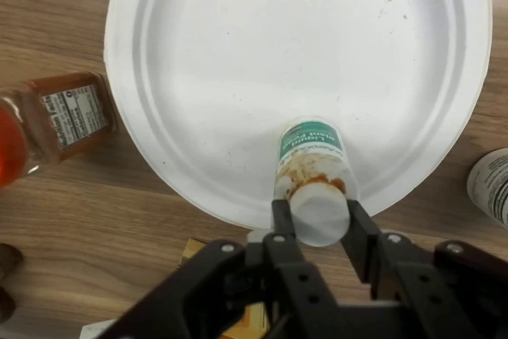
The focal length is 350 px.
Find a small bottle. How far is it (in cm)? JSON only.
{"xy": [313, 144], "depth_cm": 18.7}
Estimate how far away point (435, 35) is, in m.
0.20
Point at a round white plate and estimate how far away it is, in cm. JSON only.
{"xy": [252, 62], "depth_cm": 22.4}
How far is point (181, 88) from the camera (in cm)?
23.1
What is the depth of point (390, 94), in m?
0.23
